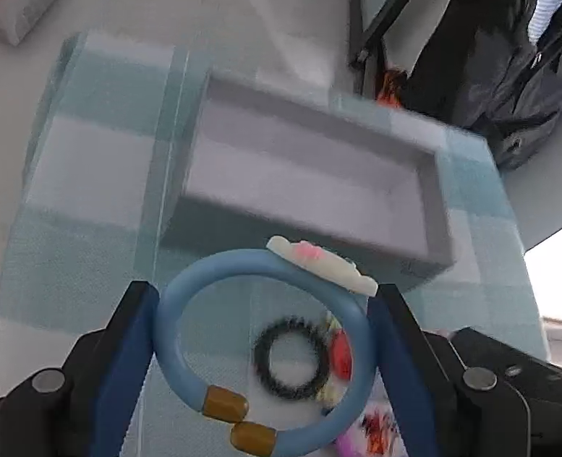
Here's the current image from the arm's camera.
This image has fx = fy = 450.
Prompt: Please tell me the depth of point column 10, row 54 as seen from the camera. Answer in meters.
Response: 0.751 meters or so.

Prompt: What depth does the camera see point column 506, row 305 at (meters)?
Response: Around 0.367 meters.

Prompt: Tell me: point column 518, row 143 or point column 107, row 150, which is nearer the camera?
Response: The nearer one is point column 107, row 150.

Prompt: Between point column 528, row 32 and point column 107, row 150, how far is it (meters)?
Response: Around 0.476 meters.

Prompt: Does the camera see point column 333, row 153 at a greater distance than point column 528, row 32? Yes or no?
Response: No

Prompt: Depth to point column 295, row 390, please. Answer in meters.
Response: Maybe 0.254 meters.

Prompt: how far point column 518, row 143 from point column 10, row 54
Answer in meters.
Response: Straight line: 0.948 meters.

